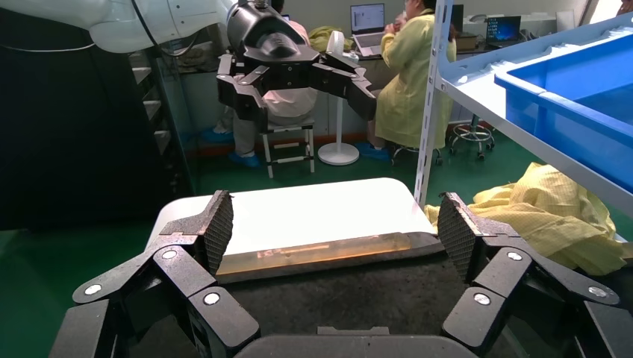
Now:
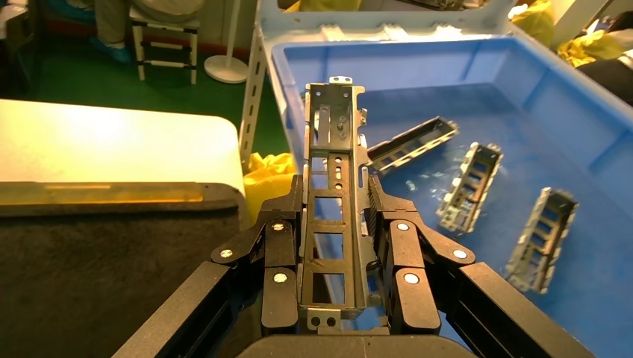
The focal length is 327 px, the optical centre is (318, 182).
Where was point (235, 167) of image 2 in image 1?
[422, 216]
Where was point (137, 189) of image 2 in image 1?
[353, 245]
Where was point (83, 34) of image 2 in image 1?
[223, 152]
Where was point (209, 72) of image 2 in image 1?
[324, 159]
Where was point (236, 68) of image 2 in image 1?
[346, 152]
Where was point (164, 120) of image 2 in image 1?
[343, 187]
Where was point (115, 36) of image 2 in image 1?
[247, 147]
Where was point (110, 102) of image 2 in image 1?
hidden
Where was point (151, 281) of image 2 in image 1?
[402, 327]
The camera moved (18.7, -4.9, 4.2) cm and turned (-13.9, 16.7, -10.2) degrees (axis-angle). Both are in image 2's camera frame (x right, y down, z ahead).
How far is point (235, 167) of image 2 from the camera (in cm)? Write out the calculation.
Same point in image 1: (422, 216)
Lens distortion: small
With the camera's turn undone = (422, 216) rotated by (13.9, -16.7, 10.2) degrees = (323, 145)
Shift in x = 323 - 235 = 88 px
Pixels from centre = 323 - 318 = 5 px
Depth = (focal length * move right - pixels from centre * move ahead) / shift = (327 * 18.7 - 5 * 4.2) / 88 = (6114.9 - 21) / 88 = 6093.9 / 88 = 69.2 cm
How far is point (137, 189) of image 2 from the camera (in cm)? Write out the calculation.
Same point in image 1: (353, 245)
Lens distortion: small
With the camera's turn undone = (353, 245) rotated by (13.9, -16.7, 10.2) degrees = (252, 162)
Shift in x = 252 - 137 = 115 px
Pixels from centre = 252 - 318 = -66 px
Depth = (focal length * move right - pixels from centre * move ahead) / shift = (327 * 18.7 - (-66) * 4.2) / 115 = (6114.9 - (-277.2)) / 115 = 6392.1 / 115 = 55.6 cm
